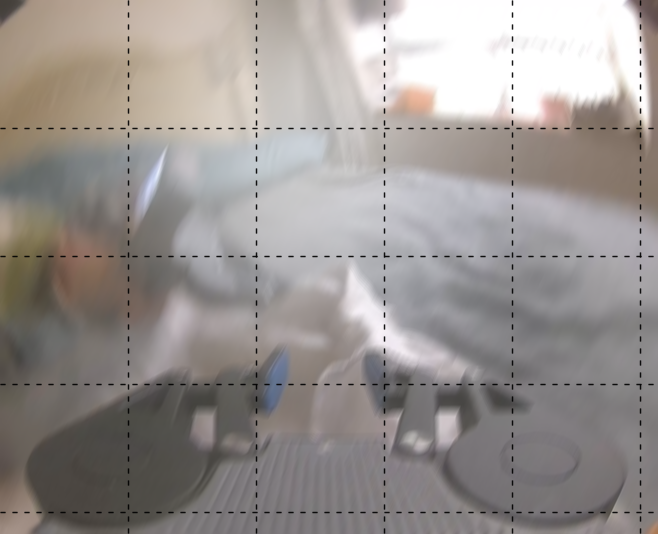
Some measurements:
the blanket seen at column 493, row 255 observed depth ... 14 inches
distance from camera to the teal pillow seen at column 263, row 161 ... 35 inches
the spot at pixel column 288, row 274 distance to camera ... 16 inches
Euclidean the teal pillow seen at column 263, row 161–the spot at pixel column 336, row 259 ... 24 inches
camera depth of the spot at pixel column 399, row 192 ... 24 inches
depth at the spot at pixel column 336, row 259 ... 16 inches
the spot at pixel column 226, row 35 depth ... 42 inches
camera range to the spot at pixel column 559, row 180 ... 36 inches
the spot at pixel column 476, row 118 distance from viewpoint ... 43 inches
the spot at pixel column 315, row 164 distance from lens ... 41 inches
